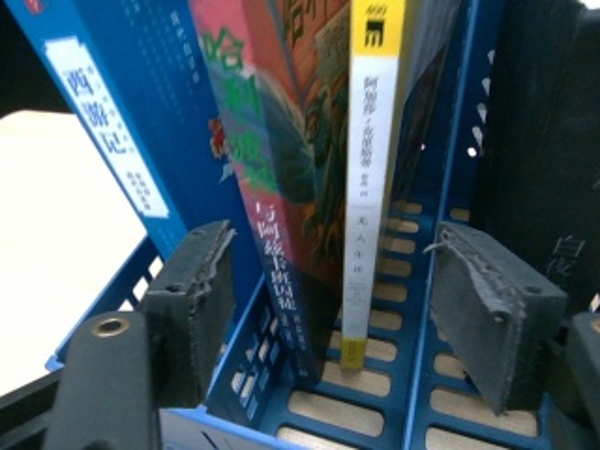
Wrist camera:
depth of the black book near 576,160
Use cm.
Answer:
around 12.6 cm
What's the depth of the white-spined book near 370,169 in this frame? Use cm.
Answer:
around 14.4 cm
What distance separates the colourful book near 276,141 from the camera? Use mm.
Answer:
around 132 mm
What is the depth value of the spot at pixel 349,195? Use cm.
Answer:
around 15.4 cm
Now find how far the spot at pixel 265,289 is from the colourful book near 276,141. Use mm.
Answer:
around 101 mm
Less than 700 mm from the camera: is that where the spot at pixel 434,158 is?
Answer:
yes
